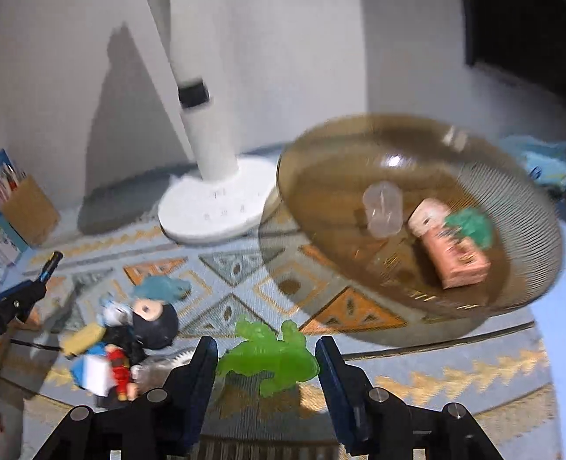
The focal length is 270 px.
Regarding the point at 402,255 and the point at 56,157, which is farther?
the point at 56,157

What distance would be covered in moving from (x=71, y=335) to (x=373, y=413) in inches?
11.89

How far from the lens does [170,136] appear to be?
1.220 ft

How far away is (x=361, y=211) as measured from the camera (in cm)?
27.7

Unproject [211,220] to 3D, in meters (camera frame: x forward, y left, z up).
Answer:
(0.278, 0.075, 0.011)

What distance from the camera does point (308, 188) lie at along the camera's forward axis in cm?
26.1

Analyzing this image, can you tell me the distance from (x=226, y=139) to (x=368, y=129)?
0.564 feet

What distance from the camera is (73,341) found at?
190 millimetres

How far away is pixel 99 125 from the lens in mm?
341

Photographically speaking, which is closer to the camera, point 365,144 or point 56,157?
point 365,144

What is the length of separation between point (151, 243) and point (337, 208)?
216 millimetres

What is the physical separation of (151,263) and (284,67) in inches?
11.47

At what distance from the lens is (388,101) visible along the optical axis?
330 millimetres

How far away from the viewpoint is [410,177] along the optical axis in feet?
1.011

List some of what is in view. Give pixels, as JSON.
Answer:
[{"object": "clear cup", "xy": [383, 210]}]

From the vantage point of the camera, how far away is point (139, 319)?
0.173 metres

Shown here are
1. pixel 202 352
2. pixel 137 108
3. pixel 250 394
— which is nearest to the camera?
pixel 202 352

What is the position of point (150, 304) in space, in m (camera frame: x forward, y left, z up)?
(0.184, 0.102, -0.055)
